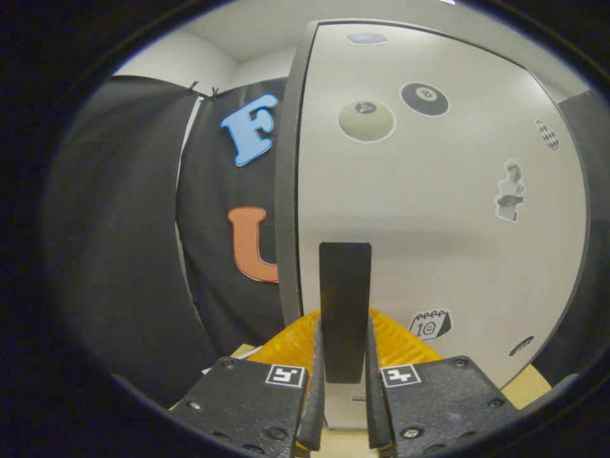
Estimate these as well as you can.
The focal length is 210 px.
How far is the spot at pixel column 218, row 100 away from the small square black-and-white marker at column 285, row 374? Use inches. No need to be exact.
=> 51 inches
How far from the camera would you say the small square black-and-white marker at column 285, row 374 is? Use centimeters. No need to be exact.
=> 6 centimeters
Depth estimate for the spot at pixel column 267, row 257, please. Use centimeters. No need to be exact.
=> 80 centimeters
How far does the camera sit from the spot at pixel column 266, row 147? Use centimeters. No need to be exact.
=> 78 centimeters
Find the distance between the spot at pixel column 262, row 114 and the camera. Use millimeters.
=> 783 millimeters
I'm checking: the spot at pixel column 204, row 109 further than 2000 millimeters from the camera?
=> no
